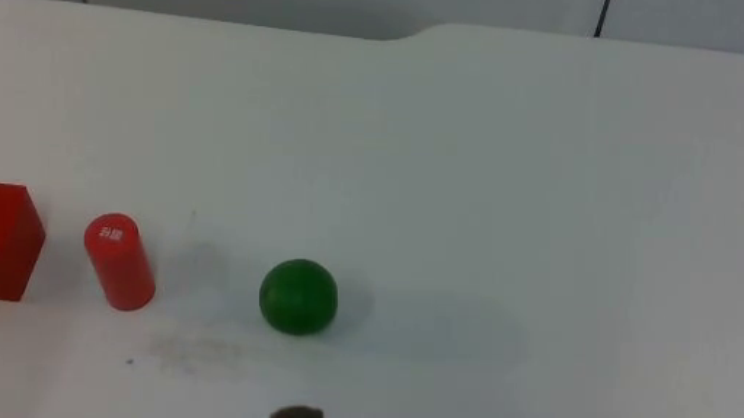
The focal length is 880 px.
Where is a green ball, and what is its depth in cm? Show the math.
Location: (297, 290)
Edge pixels: (259, 297), (337, 297)
Size in pixels = 337 - 259 = 78 px
Physical size ~ 4.3 cm
Distance = focal length * physical size / size in pixels = 880 * 4.3 / 78 = 48.5 cm
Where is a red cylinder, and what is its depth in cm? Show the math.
Location: (112, 238)
Edge pixels: (95, 270), (144, 253)
Size in pixels = sqrt((144 - 95)**2 + (270 - 253)**2) = 52 px
Physical size ~ 2.8 cm
Distance = focal length * physical size / size in pixels = 880 * 2.8 / 52 = 47.4 cm
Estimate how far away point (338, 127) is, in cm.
61.2
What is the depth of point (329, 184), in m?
0.583
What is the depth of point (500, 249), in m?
0.556
